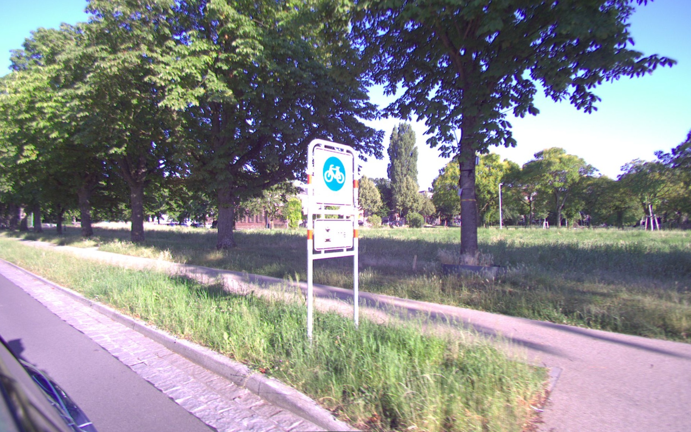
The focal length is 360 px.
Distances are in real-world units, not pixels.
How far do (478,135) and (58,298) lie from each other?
9.92 m

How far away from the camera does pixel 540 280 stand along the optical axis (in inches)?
276

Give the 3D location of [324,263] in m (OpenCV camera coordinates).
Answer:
(-0.49, 1.46, 11.06)

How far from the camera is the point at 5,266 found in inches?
548

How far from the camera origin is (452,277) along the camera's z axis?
24.3 feet

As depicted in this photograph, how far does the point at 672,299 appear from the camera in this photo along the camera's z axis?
5.60 meters

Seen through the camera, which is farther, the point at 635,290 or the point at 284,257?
the point at 284,257

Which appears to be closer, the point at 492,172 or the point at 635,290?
the point at 635,290

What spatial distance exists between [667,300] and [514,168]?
3392 cm

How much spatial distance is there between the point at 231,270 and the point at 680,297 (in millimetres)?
9608

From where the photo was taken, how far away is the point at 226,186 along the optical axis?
12859 millimetres

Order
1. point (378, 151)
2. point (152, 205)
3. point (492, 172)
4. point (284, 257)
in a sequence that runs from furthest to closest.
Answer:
point (492, 172) → point (152, 205) → point (378, 151) → point (284, 257)

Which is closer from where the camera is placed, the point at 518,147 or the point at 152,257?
the point at 518,147

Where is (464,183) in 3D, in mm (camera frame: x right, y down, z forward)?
(2675, -647, 7722)

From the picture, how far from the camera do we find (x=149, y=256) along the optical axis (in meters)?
14.4

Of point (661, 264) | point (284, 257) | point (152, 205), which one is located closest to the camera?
point (661, 264)

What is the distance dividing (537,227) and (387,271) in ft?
89.8

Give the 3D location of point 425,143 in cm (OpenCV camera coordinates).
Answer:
(175, -141, 735)

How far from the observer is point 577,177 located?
3187cm

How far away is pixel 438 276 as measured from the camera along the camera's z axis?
306 inches

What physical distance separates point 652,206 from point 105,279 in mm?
46104

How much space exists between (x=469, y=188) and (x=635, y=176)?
37484 millimetres

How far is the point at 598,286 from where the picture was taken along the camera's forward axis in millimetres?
6455
